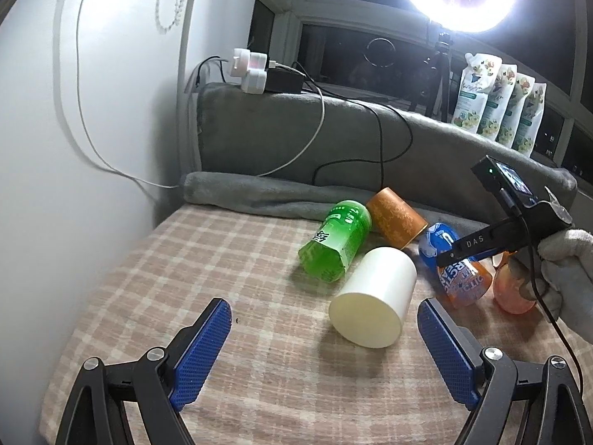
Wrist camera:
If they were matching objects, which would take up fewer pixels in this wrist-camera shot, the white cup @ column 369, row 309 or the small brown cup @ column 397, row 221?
The small brown cup
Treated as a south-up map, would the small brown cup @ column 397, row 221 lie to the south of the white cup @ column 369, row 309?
Yes
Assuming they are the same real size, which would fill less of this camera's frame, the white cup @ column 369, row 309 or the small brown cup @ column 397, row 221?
The small brown cup
